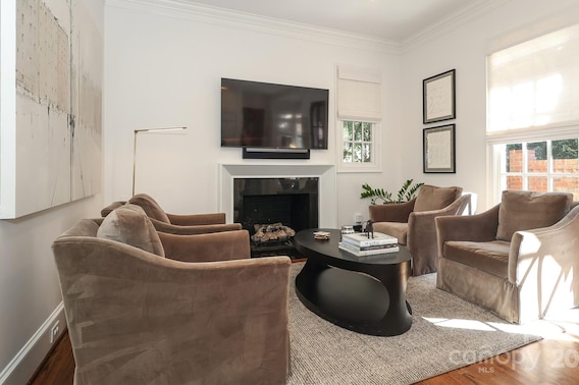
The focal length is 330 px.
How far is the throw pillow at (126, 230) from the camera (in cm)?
142.9
